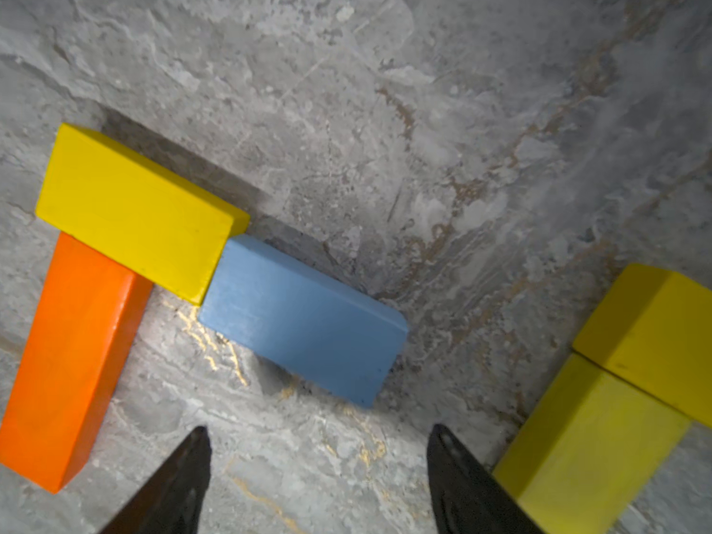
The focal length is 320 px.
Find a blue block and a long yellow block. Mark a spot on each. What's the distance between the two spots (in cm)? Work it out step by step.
Blue block: at (280, 308), depth ≈ 9.7 cm
Long yellow block: at (160, 225), depth ≈ 9.8 cm
Gap in the image plane ≈ 4.4 cm
Depth gap = 9.8 − 9.7 = 0.1 cm
Straight-line distance = √(gap in the image plane² + depth gap²) = √(4.4² + 0.1²) = 4.4 cm
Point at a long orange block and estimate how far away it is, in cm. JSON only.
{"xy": [94, 294], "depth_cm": 10.6}
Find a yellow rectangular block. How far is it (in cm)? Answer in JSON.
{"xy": [665, 334], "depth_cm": 8.6}
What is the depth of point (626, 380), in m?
0.09
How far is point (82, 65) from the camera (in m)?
0.11
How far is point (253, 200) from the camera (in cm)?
10.9
